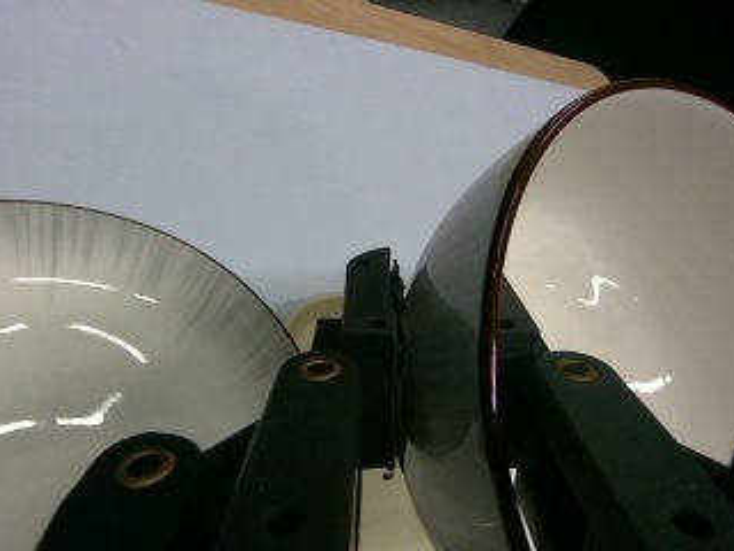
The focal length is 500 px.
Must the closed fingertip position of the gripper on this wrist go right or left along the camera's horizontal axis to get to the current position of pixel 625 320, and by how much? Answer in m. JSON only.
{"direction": "right", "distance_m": 0.080}

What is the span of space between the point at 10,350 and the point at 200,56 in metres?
0.209

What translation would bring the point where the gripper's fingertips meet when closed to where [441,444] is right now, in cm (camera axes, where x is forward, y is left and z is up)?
(-3.4, -0.1, -2.0)

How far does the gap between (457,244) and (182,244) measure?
0.129m

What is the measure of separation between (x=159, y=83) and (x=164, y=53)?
2.7 centimetres

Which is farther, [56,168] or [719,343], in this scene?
[56,168]

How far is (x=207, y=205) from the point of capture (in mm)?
244

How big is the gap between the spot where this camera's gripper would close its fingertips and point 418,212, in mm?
205

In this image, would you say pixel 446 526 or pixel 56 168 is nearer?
pixel 446 526

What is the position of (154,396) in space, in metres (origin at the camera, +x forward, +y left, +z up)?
(0.179, 0.076, -0.043)

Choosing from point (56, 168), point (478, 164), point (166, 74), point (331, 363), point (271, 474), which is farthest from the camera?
point (478, 164)

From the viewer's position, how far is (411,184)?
1.063 ft

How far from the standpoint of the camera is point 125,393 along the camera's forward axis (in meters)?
0.176

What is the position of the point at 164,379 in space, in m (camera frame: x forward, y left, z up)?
(0.182, 0.074, -0.038)

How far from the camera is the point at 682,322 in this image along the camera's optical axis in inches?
6.63

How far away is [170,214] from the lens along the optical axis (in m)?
0.232

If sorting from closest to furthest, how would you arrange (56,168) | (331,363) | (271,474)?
1. (271,474)
2. (331,363)
3. (56,168)

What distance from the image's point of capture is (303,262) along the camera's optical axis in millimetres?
251

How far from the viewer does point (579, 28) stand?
1.403 metres

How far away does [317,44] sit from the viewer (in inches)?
14.37

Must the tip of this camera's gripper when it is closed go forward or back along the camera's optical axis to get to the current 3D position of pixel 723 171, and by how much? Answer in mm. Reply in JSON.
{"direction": "forward", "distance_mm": 30}

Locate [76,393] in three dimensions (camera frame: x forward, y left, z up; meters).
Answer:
(0.170, 0.099, -0.040)

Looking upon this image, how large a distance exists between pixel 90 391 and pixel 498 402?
153mm

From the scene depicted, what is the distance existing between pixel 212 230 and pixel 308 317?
0.064 meters

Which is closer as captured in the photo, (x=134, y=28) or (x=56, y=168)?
(x=56, y=168)

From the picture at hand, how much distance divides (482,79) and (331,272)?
29.8cm

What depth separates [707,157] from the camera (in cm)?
14.1
